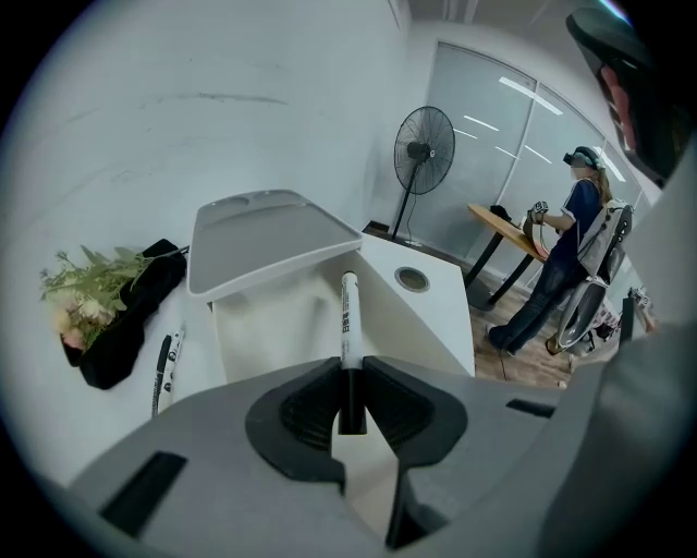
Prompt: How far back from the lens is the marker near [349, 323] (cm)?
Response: Roughly 13 centimeters.

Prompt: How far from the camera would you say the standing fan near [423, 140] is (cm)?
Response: The camera is 114 centimeters from the standing fan near [423, 140].

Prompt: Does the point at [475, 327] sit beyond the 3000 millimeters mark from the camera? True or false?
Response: false

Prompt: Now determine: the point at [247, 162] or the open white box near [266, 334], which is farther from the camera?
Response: The point at [247, 162], it's more distant.

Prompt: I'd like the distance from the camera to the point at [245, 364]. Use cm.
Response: 13 centimeters.

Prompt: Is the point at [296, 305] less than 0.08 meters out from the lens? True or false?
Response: false

